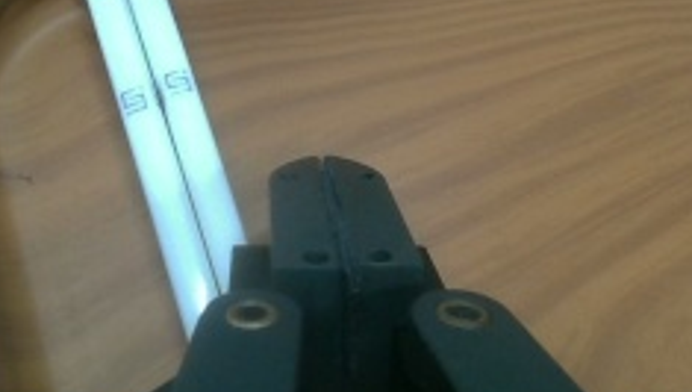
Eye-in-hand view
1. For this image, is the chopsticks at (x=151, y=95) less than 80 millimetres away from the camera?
No
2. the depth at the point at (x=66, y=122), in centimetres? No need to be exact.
The point at (x=66, y=122) sits about 11 centimetres away.
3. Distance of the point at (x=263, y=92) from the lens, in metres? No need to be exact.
That's 0.13 metres.
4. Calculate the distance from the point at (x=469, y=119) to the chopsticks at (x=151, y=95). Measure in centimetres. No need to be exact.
I'd say 6 centimetres.
